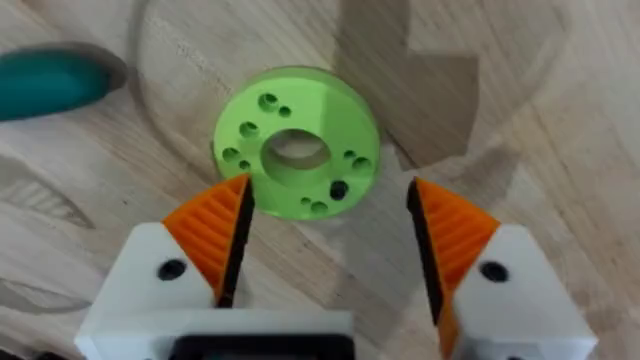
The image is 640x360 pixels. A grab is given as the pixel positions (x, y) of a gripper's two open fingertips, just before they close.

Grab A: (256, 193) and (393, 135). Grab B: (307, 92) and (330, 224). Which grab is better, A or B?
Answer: A

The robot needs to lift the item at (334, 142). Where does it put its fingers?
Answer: [[246, 175], [377, 97]]

